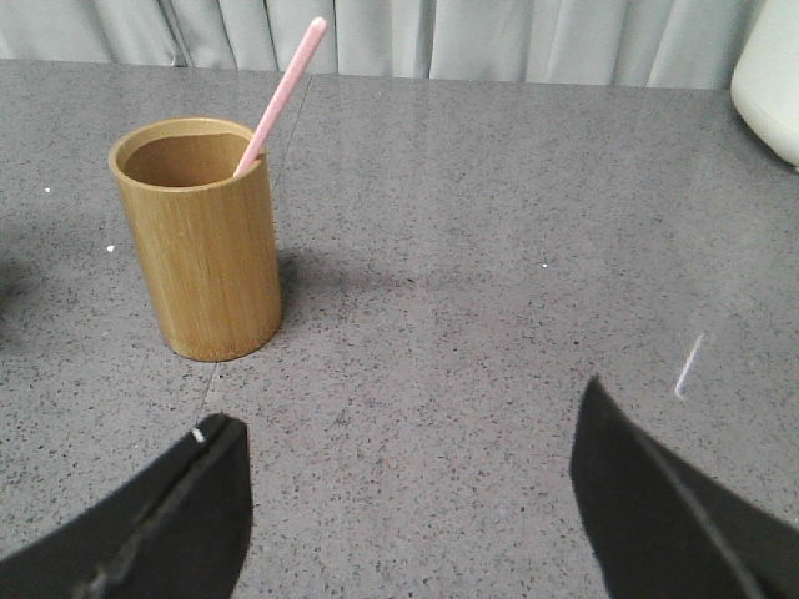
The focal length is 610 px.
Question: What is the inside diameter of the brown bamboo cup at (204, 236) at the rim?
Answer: 3.0 inches

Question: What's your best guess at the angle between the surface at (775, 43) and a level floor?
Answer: 89 deg

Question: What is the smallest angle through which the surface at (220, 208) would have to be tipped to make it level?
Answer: 90 deg

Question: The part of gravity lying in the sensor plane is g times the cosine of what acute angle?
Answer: 43 deg

